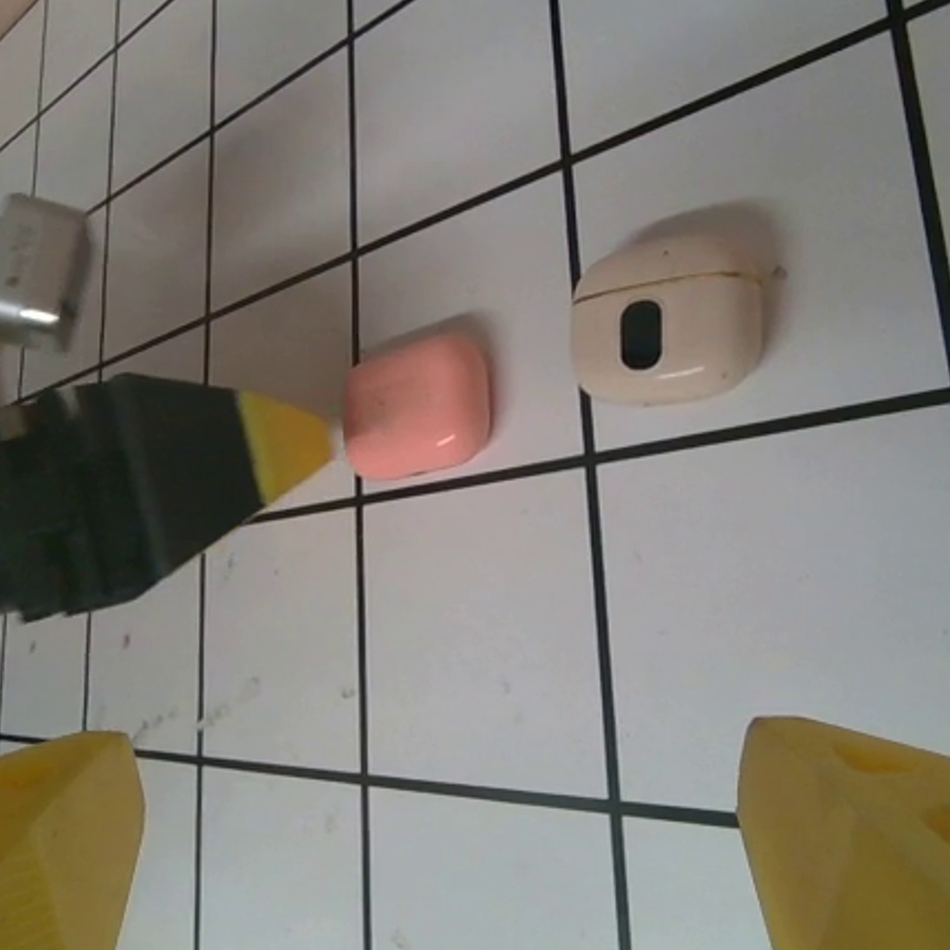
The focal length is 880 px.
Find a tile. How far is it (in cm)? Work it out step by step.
Location: (483, 661)
Edges: (471, 489), (488, 785)
Span in the image = sqrt((488 - 471)^2 + (785 - 489)^2) = 296 px
Real span: about 9.5 cm
Distance = focal length * real span / span in the image = 880 * 9.5 / 296 = 28.2 cm
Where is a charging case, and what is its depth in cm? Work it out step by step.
Location: (665, 328)
Edges: (572, 319), (760, 319)
Span in the image = 760 - 572 = 188 px
Real span: about 5.1 cm
Distance = focal length * real span / span in the image = 880 * 5.1 / 188 = 23.9 cm
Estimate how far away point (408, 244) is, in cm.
33.2
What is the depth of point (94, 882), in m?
0.083
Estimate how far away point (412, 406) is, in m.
0.290
